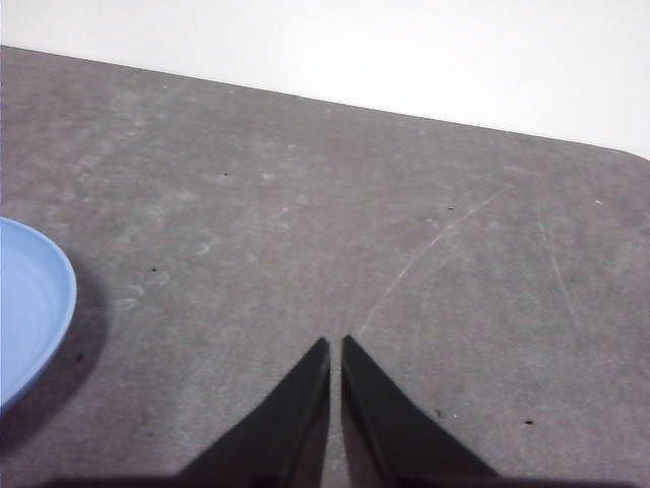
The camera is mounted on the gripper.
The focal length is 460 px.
Question: How far ahead of the fingertips, in the direction they point, is the blue plate at pixel column 30, row 310? (Unit: centimetres) Round it. Leave out the unit.
Answer: 12

Question: lateral offset of the blue plate at pixel column 30, row 310 from the end effector's fingertips. (Unit: centimetres) Round it. Leave out the unit. Positive means right.
Answer: -17

